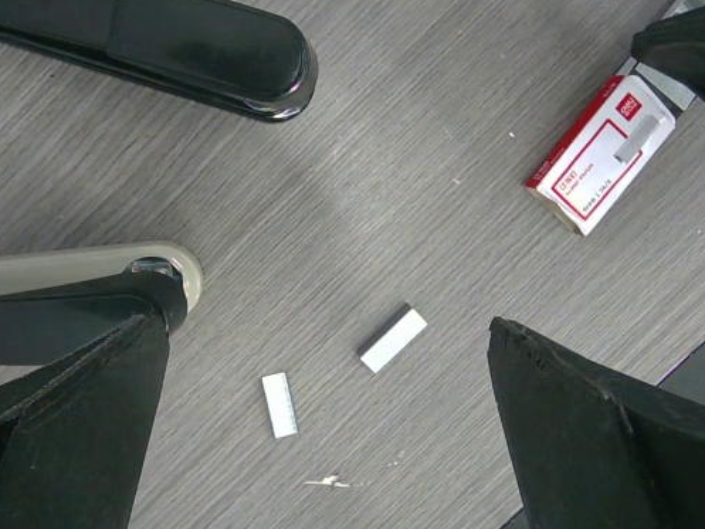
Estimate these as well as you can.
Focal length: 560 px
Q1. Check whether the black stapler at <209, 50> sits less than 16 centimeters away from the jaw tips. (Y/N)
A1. Y

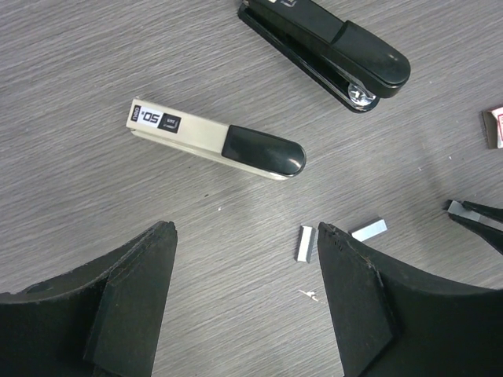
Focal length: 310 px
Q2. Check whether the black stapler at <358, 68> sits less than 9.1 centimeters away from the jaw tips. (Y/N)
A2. N

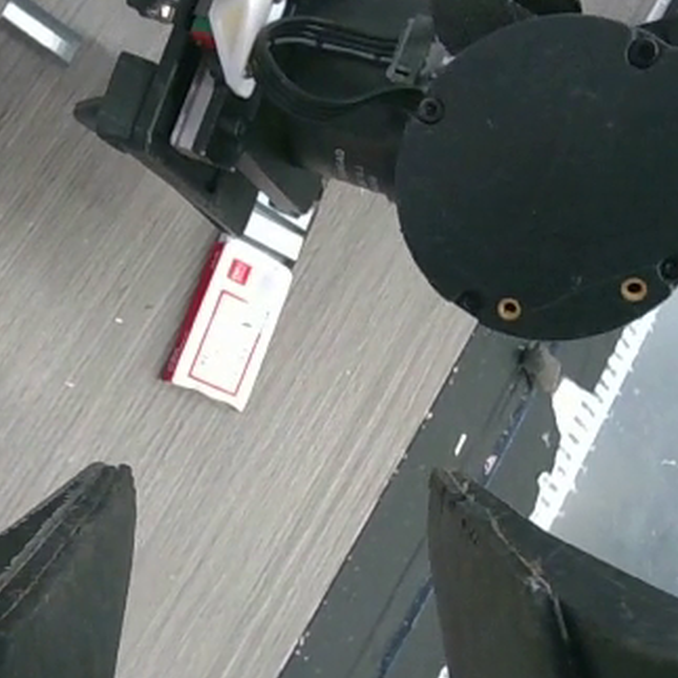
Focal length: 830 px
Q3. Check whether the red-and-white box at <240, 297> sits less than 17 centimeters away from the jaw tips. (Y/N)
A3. N

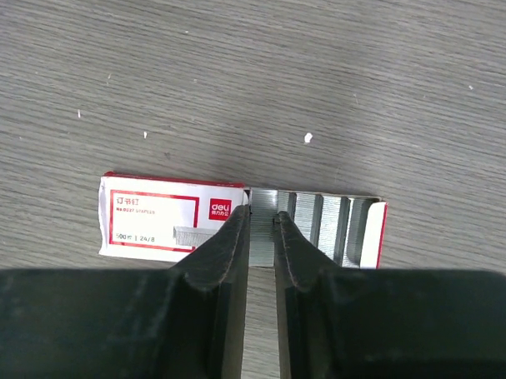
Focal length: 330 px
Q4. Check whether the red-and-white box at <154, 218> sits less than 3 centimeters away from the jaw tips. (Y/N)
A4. N

